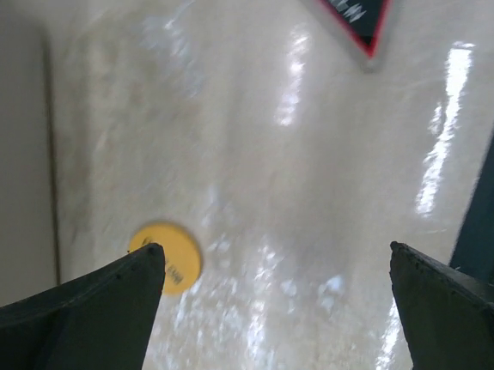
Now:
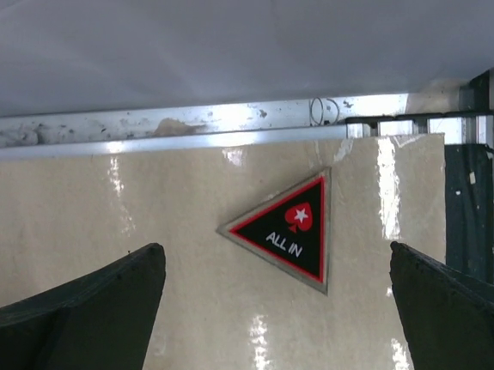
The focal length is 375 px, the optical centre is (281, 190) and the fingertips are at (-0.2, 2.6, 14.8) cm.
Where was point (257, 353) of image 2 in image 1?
[281, 124]
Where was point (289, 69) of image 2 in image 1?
out of view
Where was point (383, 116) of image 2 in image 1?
out of view
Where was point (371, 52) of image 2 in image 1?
out of view
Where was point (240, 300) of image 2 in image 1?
[282, 62]
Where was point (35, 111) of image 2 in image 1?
out of view
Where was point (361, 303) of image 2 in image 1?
[405, 100]
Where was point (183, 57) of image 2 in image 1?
out of view
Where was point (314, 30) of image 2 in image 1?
out of view
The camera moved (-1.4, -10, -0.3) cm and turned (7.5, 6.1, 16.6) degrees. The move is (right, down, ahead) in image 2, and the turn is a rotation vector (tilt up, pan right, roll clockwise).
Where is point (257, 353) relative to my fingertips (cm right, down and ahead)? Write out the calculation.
Match in image 1: (281, 124)
Lens distortion: small
Corrected for the turn = (281, 124) rotated by (-7.5, -6.1, -16.6) degrees = (230, 181)
Parallax in y = 181 - 353 = -172 px
Pixels from centre = 181 - 190 = -9 px
Depth = (focal length × move down - pixels from centre × move ahead) / parallax = (375 × (-10) - (-9) × (-0.3)) / (-172) = (-3750 - 2.7) / (-172) = -3752.7 / (-172) = 21.8 cm
Right of the camera = (x - centre x) × depth / focal length = (257 - 281) × 21.8 / 375 = -1.4 cm
Down from the camera = (y - centre y) × depth / focal length = (353 - 190) × 21.8 / 375 = 9.5 cm
From the fingertips = (right, down, depth) - fingertips = (-1.4, 9.5, 21.8) - (-0.2, 2.6, 14.8) = (-1.2, 6.9, 7.0) cm
Between the fingers? no
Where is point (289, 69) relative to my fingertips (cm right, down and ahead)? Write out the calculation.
Match in image 1: out of view, so can't triangulate
Depth ≈ 18.4 cm
Right of the camera = (x - centre x) × depth / focal length = (289 - 281) × 18.4 / 375 = 0.4 cm
Down from the camera = (y - centre y) × depth / focal length = (69 - 190) × 18.4 / 375 = -5.9 cm
From the fingertips = (right, down, depth) - fingertips = (0.4, -5.9, 18.4) - (-0.2, 2.6, 14.8) = (0.6, -8.5, 3.6) cm
Between the fingers? no
